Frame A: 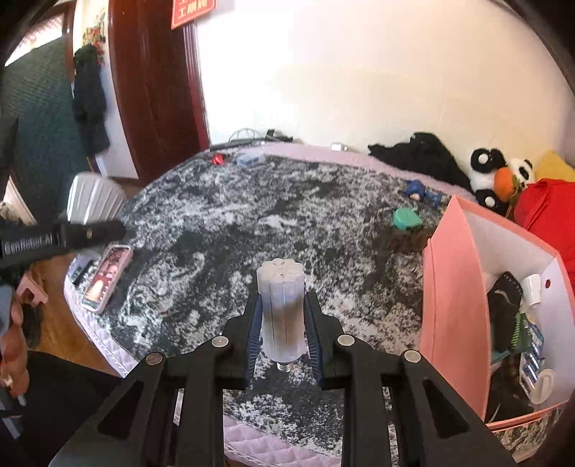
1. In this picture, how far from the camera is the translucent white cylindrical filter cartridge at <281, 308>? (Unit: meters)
0.117 meters
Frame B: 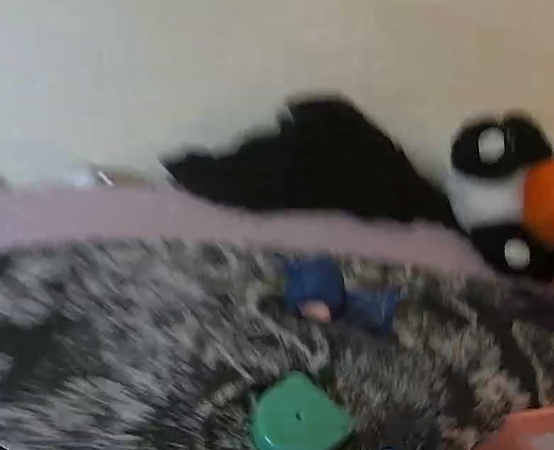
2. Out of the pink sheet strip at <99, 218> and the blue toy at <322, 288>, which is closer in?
The blue toy
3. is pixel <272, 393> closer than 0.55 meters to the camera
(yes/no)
Yes
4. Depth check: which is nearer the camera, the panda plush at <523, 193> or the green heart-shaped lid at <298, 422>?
The green heart-shaped lid
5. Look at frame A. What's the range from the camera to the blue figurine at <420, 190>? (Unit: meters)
0.463 meters
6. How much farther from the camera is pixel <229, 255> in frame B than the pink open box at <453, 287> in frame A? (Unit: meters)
0.221 meters
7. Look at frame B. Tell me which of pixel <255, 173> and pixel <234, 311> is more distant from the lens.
Pixel <255, 173>
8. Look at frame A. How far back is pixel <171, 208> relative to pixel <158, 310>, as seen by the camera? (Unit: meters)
0.198 meters
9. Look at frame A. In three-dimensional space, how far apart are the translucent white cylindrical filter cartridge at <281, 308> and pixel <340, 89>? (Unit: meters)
0.813 meters
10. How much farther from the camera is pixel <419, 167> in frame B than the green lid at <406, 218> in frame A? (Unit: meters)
0.257 meters
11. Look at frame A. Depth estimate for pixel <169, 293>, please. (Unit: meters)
0.314 meters
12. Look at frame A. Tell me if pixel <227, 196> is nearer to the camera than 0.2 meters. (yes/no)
No
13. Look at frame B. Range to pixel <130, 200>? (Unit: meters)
0.514 meters
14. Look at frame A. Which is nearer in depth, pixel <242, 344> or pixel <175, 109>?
Pixel <242, 344>
